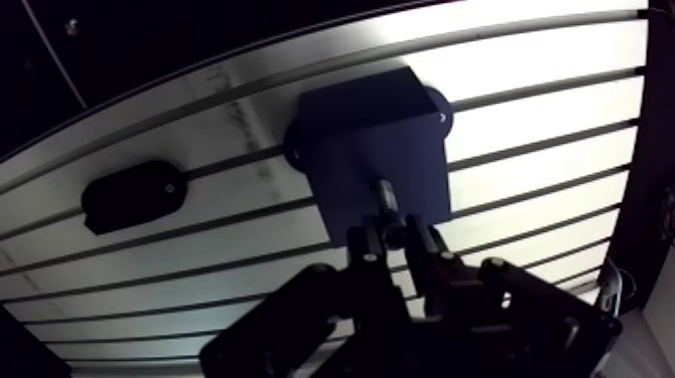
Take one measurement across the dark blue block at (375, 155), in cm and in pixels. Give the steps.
Real size ≈ 7.6 cm
Endpoints: (302, 173), (444, 140)
Apparent size = sqrt((444 - 302)^2 + (173 - 140)^2) = 146 px
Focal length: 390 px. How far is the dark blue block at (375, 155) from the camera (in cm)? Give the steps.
Depth = focal length * real size / apparent size = 390 * 7.6 / 146 = 20.3 cm
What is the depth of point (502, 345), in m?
0.081
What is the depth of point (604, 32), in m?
0.213
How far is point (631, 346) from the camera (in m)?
2.025
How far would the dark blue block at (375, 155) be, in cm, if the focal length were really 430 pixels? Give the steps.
Depth = focal length * real size / apparent size = 430 * 7.6 / 146 = 22.4 cm
